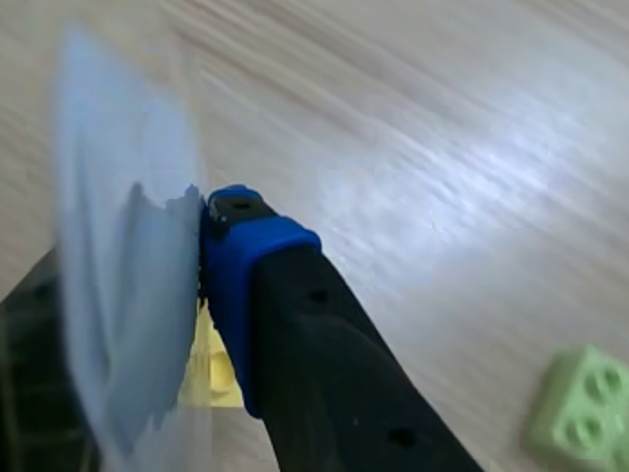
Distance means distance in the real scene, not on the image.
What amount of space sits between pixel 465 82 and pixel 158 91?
0.116m

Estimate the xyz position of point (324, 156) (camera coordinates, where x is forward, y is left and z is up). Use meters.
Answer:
(0.256, -0.003, 0.029)

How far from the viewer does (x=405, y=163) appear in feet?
0.854

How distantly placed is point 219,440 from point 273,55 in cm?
13.8

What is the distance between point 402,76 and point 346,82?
0.072 ft

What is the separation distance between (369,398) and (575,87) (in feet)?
0.782

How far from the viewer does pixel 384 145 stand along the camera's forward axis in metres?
0.261

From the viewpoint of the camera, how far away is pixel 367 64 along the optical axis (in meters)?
0.267

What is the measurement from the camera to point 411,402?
0.073 metres

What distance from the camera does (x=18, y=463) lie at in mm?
81

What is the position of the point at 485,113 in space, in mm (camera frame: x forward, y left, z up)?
(270, -64, 47)

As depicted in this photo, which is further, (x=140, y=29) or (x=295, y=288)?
(x=140, y=29)

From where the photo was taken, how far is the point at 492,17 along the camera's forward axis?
0.280m

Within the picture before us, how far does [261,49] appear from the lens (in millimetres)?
261

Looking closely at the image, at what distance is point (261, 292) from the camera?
0.334 feet

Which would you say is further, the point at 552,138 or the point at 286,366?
the point at 552,138

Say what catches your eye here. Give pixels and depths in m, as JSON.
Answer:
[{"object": "green block", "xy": [602, 418], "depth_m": 0.232}]

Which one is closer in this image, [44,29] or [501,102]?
[44,29]
